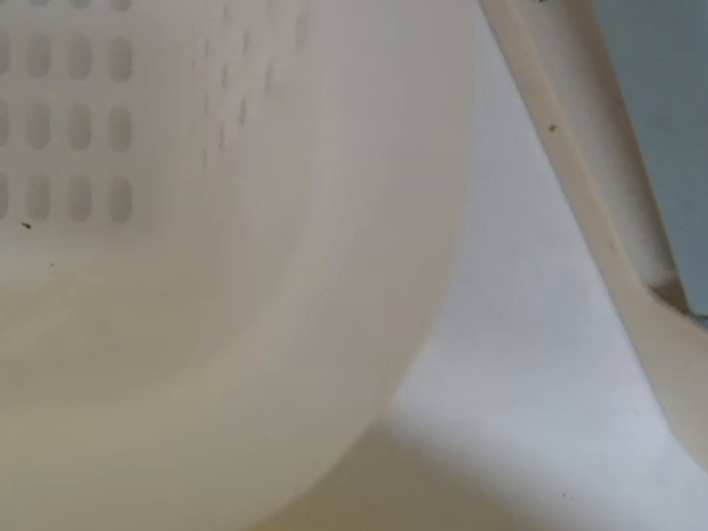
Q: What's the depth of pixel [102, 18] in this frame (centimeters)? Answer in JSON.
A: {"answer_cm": 15.7}
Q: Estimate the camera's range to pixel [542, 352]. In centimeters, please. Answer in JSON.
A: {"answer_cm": 17.2}
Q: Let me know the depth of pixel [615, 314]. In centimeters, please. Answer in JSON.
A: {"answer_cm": 17.7}
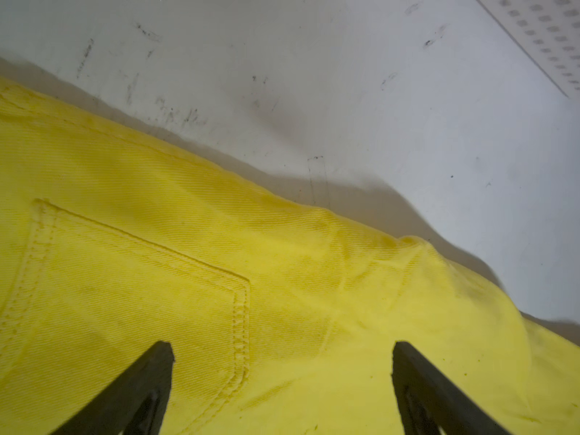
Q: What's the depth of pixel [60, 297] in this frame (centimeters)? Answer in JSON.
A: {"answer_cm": 12.8}
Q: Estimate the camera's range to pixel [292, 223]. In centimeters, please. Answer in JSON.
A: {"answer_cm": 14.8}
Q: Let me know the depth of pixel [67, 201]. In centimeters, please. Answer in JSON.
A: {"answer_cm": 11.7}
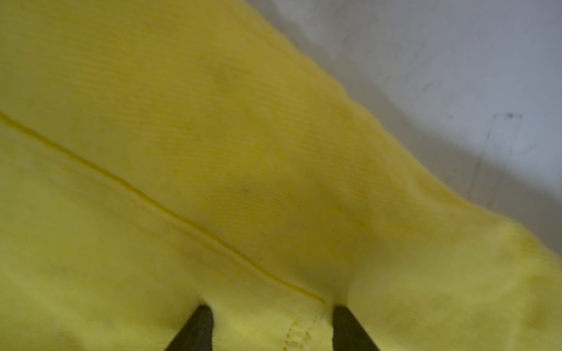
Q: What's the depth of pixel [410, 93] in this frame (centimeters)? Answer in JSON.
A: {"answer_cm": 7.8}
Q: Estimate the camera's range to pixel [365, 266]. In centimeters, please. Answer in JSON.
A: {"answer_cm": 8.1}
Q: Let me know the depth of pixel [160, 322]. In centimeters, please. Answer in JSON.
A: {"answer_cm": 8.2}
